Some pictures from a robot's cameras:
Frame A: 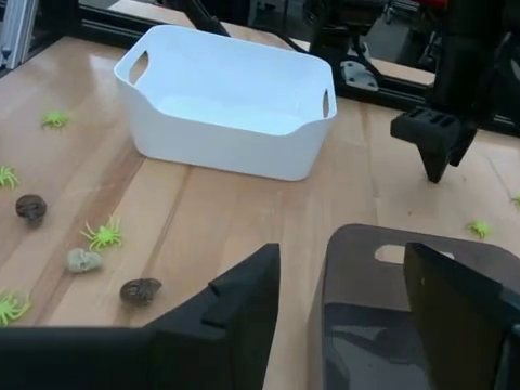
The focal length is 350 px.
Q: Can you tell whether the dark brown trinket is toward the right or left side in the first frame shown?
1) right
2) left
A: 2)
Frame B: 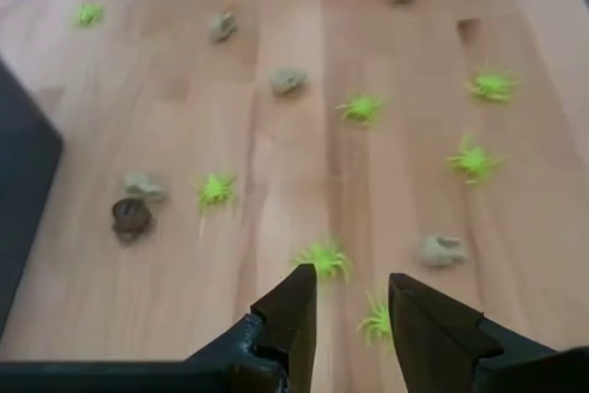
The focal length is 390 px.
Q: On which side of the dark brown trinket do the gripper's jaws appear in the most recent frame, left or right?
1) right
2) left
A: 1)
